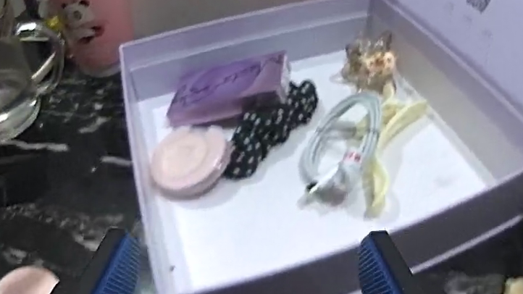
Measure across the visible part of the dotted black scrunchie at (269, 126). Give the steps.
True size ≈ 3.4 cm
Opposite edges: (246, 107), (281, 144)
Size in the image = √((281 - 246)² + (144 - 107)²) = 51 px
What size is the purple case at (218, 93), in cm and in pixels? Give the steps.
True size ≈ 9.1 cm
Opposite edges: (170, 104), (288, 78)
Size in the image = √((288 - 170)² + (104 - 78)²) = 121 px
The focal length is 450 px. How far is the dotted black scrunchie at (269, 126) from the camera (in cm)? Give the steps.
Distance from the camera = focal length × true size / size in the image = 450 × 3.4 / 51 = 30.0 cm
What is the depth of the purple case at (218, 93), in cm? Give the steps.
Distance from the camera = focal length × true size / size in the image = 450 × 9.1 / 121 = 33.8 cm
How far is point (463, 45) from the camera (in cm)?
27.7
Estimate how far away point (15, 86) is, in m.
0.33
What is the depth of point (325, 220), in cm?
26.1
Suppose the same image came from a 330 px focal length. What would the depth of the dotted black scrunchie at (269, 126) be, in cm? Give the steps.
Distance from the camera = focal length × true size / size in the image = 330 × 3.4 / 51 = 22.0 cm
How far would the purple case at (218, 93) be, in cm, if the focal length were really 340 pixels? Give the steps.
Distance from the camera = focal length × true size / size in the image = 340 × 9.1 / 121 = 25.6 cm
